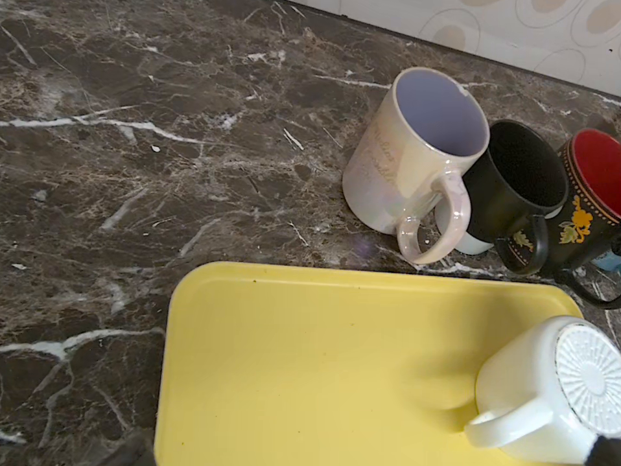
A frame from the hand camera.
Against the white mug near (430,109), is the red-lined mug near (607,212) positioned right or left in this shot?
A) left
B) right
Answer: B)
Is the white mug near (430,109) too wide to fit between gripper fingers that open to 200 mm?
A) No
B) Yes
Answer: A)
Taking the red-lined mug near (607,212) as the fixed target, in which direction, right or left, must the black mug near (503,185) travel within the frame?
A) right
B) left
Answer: A)
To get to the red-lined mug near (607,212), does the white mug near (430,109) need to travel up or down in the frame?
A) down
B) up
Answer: A)
